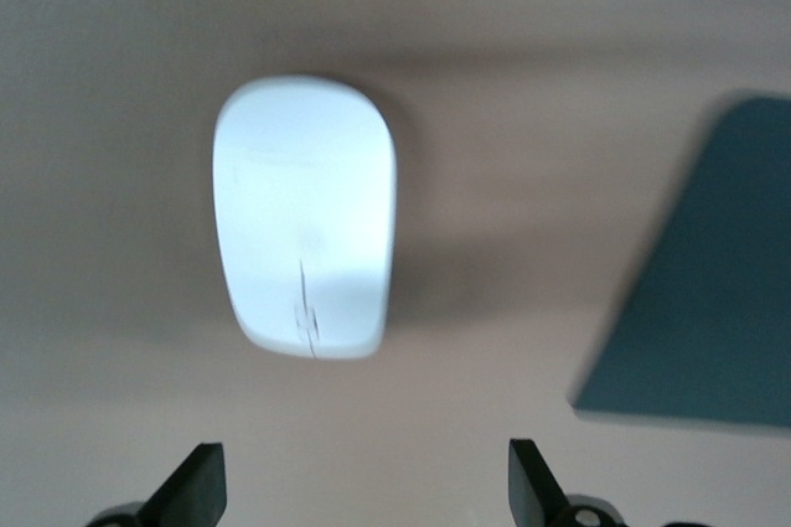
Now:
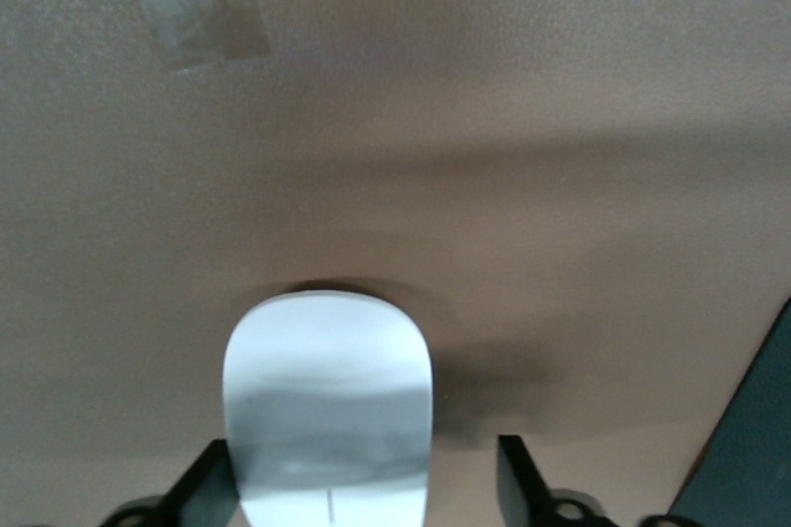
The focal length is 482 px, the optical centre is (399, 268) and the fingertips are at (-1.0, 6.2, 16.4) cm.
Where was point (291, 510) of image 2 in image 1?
[270, 296]
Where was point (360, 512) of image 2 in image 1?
[329, 308]
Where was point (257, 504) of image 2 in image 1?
[239, 285]
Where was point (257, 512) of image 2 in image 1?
[239, 294]
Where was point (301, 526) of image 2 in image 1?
[279, 314]
